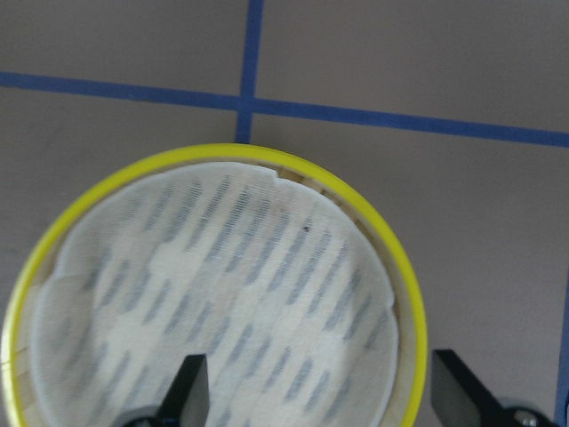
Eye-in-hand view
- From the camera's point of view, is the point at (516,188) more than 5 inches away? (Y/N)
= Y
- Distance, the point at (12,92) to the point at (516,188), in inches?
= 13.4
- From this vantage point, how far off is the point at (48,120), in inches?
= 10.6
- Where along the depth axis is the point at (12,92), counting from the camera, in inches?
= 10.6
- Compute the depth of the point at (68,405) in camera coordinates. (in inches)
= 9.4
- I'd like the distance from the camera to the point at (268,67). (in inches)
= 10.7
